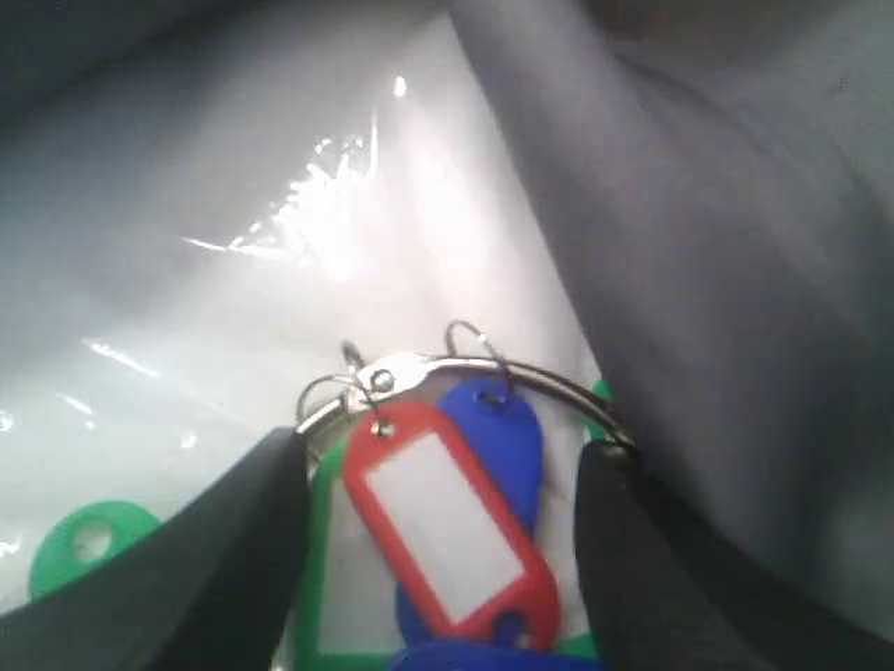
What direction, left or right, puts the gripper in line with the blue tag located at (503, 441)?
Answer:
right
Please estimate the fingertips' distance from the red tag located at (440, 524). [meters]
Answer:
0.007 meters away.
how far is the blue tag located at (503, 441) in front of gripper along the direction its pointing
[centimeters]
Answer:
0.6 centimeters in the pointing direction.
